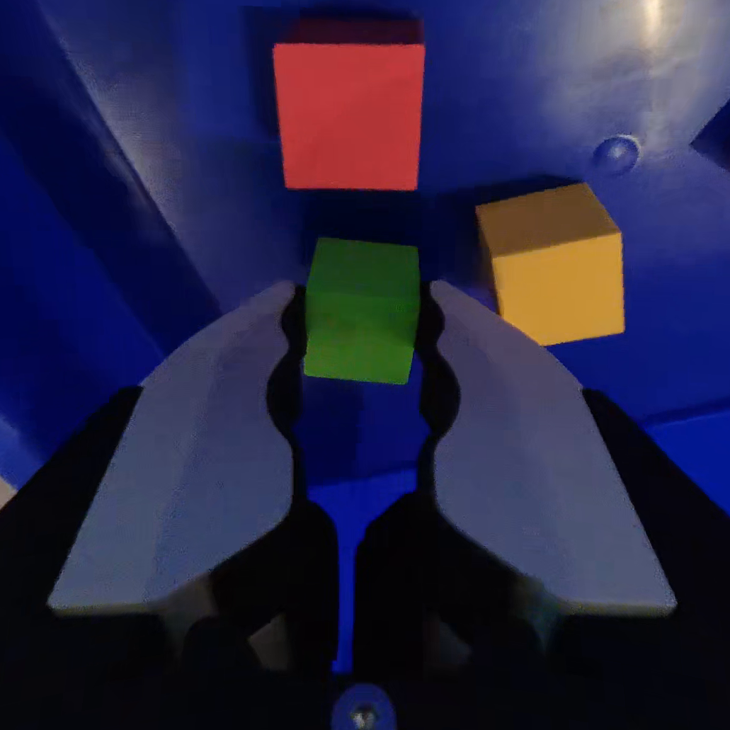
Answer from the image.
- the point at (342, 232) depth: 0.140 m.
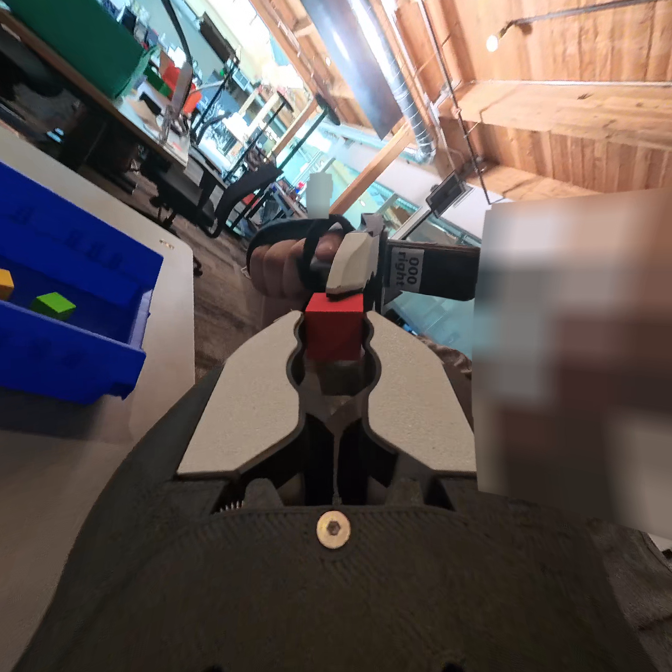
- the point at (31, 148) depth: 0.535 m.
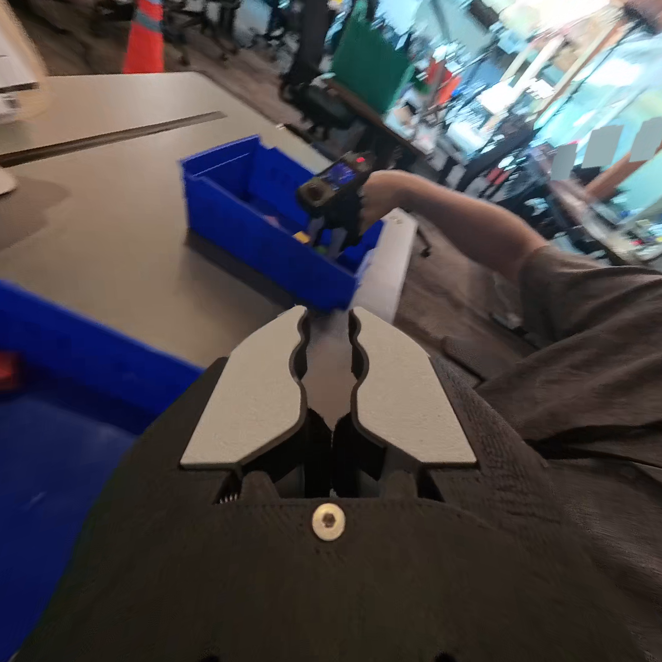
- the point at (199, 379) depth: 0.086 m.
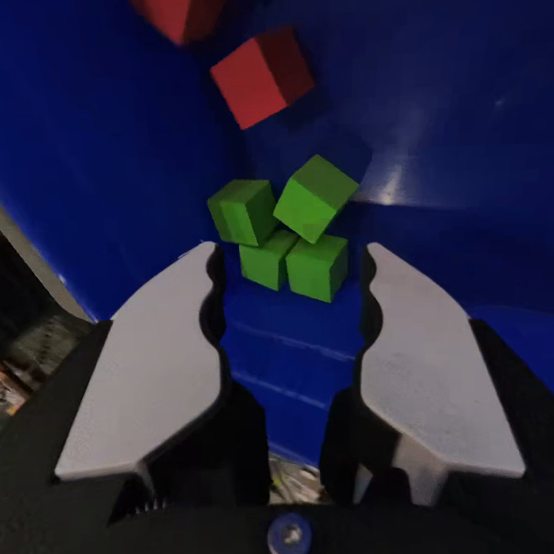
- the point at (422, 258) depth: 0.183 m.
